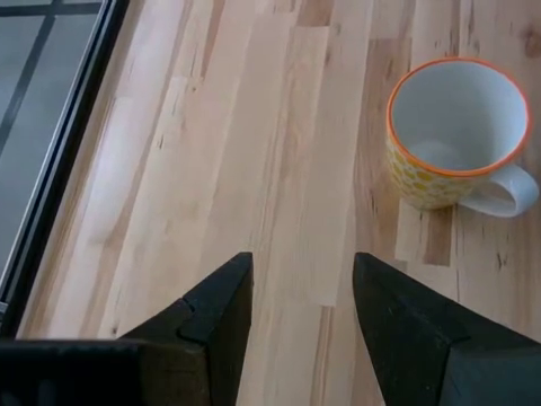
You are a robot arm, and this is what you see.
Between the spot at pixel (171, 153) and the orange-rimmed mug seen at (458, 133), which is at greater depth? spot at pixel (171, 153)
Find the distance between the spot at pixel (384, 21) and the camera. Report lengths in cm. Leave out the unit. 38.7
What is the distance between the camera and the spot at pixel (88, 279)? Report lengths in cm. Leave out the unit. 37.5
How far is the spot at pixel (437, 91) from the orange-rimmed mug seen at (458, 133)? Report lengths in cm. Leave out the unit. 5.3
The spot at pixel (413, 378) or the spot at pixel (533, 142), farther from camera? spot at pixel (533, 142)
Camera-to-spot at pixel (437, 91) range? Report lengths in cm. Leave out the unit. 26.4
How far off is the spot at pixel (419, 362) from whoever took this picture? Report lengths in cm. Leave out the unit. 6.8
